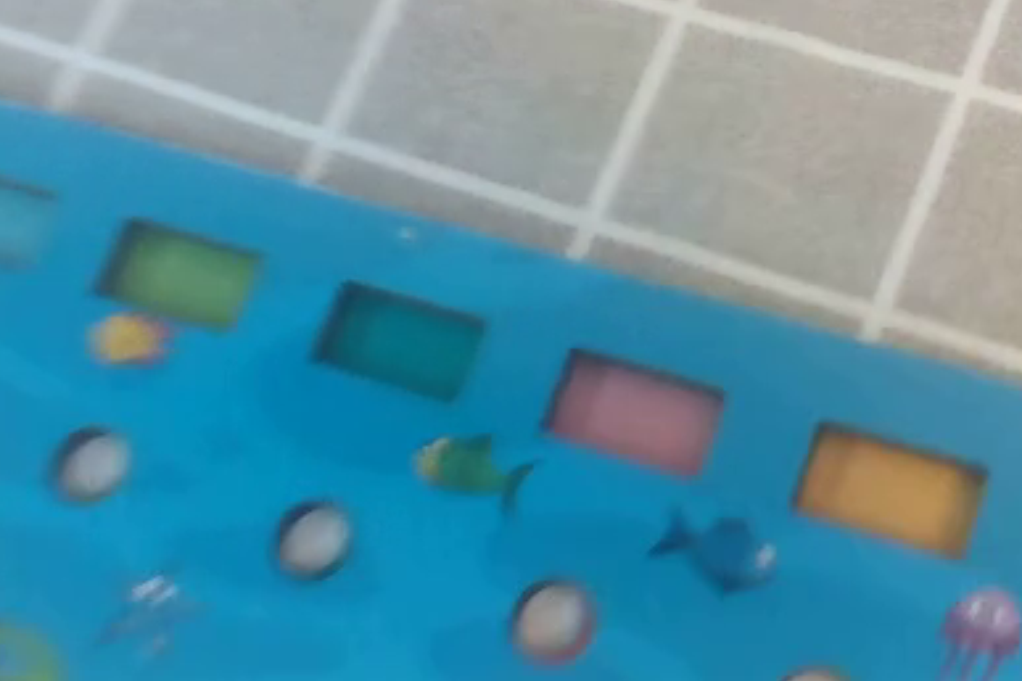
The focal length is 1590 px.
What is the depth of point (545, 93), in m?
0.26
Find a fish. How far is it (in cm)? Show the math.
Location: (735, 560)
Edge pixels: (672, 524), (769, 576)
Span in pixels = √((769 - 672)² + (576 - 524)²) = 110 px
Actual span ≈ 1.6 cm
Distance = focal length × actual span / span in pixels = 1590 × 1.6 / 110 = 23.1 cm
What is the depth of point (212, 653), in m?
0.23
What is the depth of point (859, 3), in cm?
25.4
